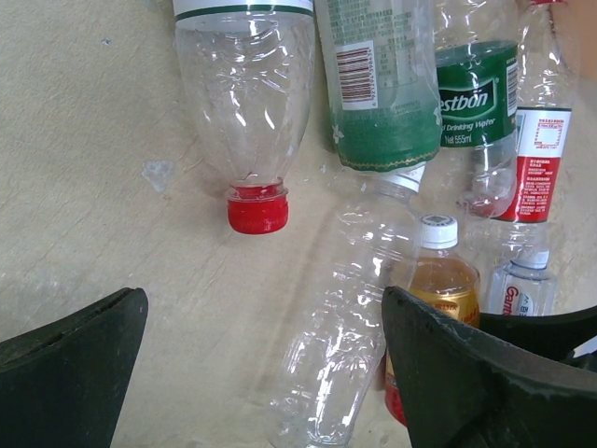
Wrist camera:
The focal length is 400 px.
If you stretched a string from the spot at x=29, y=287 straight to the spot at x=425, y=322, how long would it be? No need to be exact. Spell it out.
Answer: Eighteen centimetres
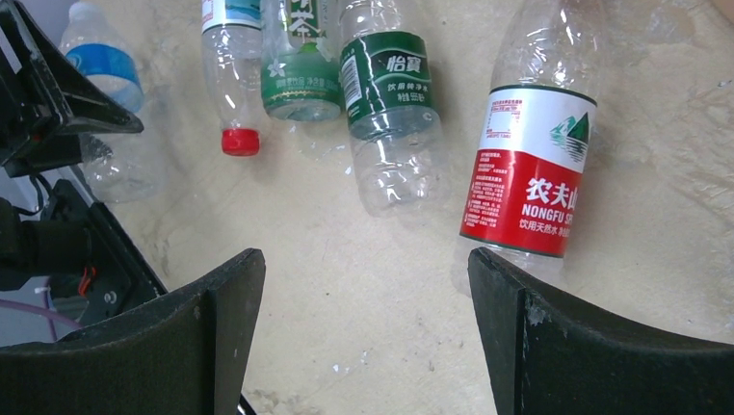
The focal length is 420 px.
If you stretched a string from the spot at x=72, y=312 straight to the spot at x=120, y=334, how long would it be? No need to be exact. Spell it out.
Answer: Fifty-five centimetres
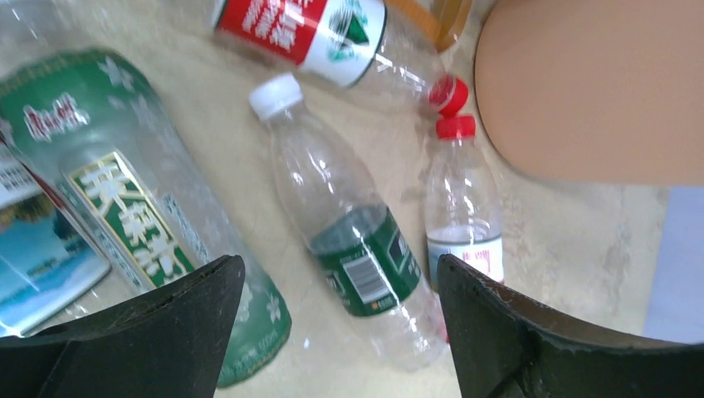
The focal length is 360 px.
If you stretched a string from the spot at x=404, y=162 straight to the spot at x=325, y=245, how long would it be? No need to be exact. Spell it out.
Answer: Twelve centimetres
